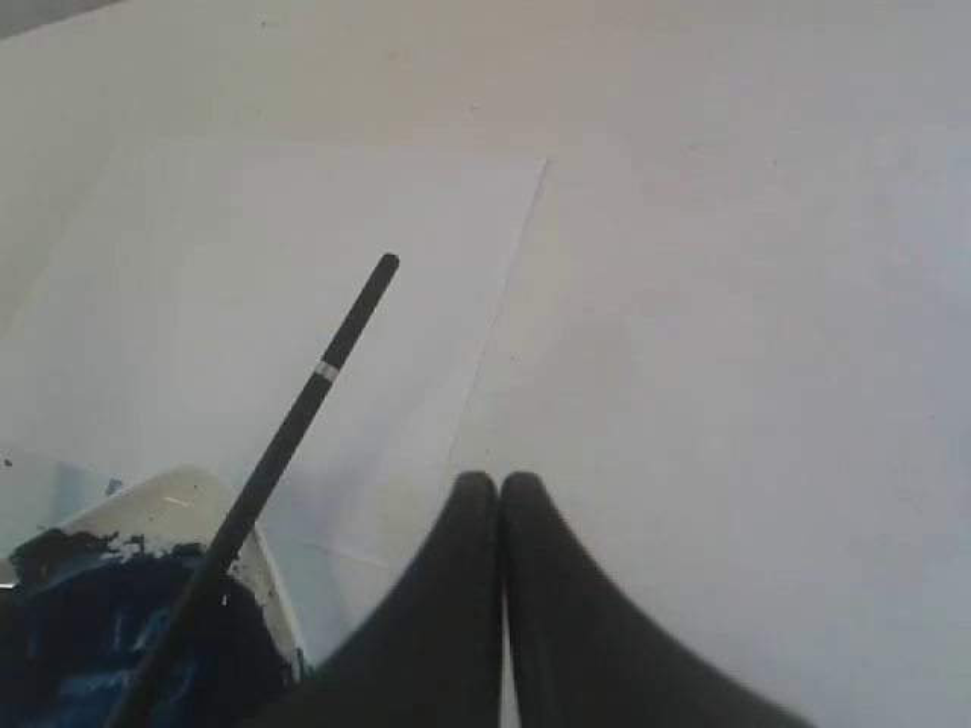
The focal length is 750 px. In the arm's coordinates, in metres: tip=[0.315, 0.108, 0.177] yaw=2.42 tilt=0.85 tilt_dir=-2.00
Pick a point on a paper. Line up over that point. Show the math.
Paper: pixel (170, 332)
Spot straight below the gripper: (629, 628)
Error right in the picture: about -0.235 m
Error up in the picture: about 0.152 m
Picture right, in the arm's axes = (cos(yaw), sin(yaw)) = (cos(2.42), sin(2.42)) = (-0.751, 0.661)
Picture up, in the arm's axes = (-sin(yaw), cos(yaw)) = (-0.661, -0.751)
Move = error right * picture right + error up * picture up = -0.235 * (-0.751, 0.661) + 0.152 * (-0.661, -0.751) = (0.076, -0.269) m
New position = tip + move = (0.315, 0.108) + (0.076, -0.269) = (0.391, -0.161) m
Distance to move = sqrt(0.076^2 + (-0.269)^2) = 0.280 m
Lined up before the move (within 0.02 m)? 0.280 >= 0.02, so no
